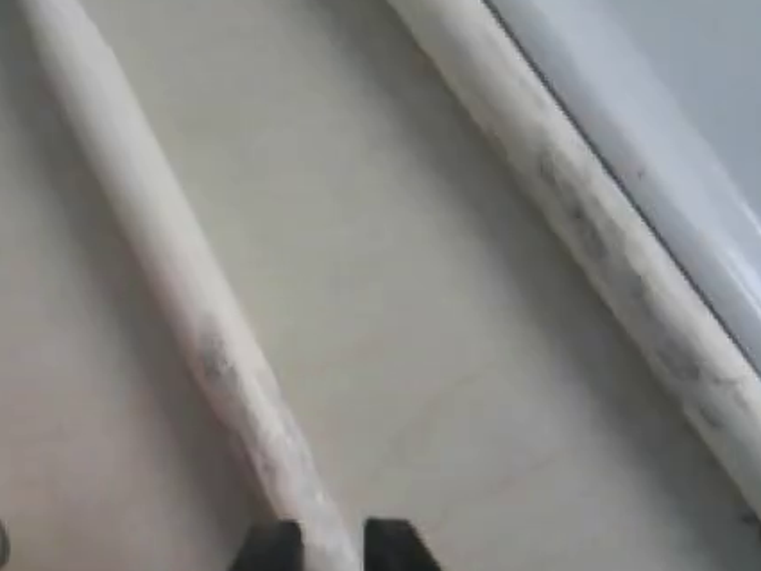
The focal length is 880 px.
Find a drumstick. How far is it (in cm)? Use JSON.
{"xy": [231, 371], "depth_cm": 16.8}
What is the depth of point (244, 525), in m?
0.167
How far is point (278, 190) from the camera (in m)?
0.170
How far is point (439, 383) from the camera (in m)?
0.166
